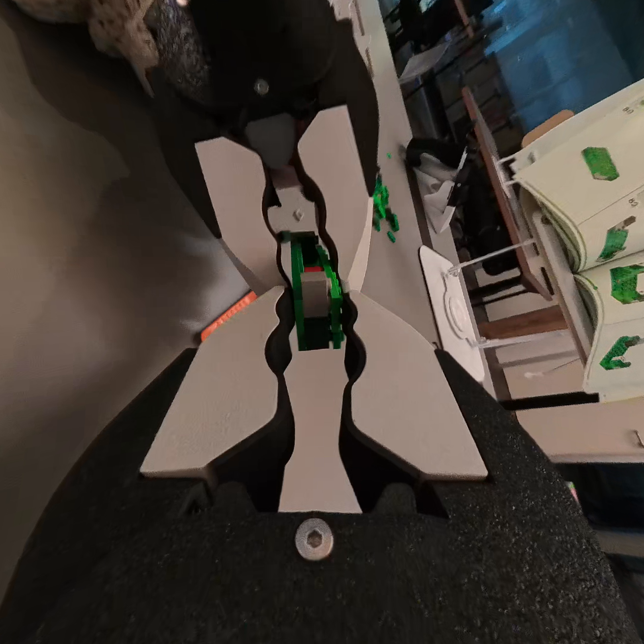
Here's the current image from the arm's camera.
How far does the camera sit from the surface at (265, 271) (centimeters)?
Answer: approximately 15 centimeters
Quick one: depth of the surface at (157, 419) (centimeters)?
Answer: approximately 7 centimeters
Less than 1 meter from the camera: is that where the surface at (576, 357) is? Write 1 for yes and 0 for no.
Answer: 0
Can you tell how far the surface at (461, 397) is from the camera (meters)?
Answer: approximately 0.08 meters
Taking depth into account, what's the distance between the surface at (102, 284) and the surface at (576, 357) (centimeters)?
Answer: approximately 397 centimeters
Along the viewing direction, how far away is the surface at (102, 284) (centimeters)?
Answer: approximately 16 centimeters
